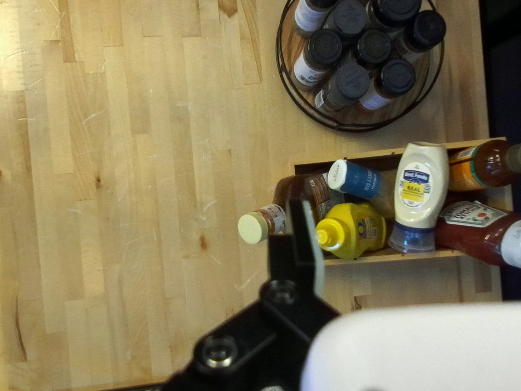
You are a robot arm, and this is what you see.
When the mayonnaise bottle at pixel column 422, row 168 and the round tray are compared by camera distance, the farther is the round tray.
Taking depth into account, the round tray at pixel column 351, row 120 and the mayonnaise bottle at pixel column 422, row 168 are 15 centimetres apart.
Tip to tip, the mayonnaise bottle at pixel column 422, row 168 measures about 14 centimetres.
